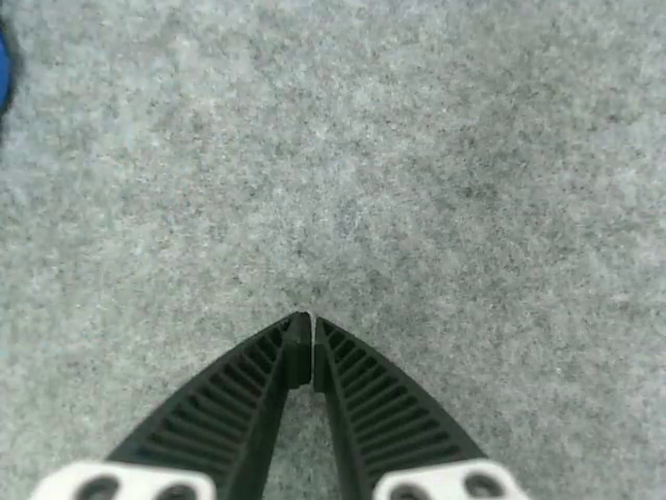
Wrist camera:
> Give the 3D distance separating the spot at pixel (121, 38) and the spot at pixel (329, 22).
around 0.074 m
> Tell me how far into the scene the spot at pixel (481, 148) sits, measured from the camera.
around 0.163 m
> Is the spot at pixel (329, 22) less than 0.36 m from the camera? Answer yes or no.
yes
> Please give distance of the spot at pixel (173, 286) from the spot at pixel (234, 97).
around 0.069 m
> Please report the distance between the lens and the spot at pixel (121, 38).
around 0.166 m
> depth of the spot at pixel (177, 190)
around 0.160 m
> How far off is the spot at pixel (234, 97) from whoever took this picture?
around 0.164 m
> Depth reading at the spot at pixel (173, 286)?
around 0.156 m
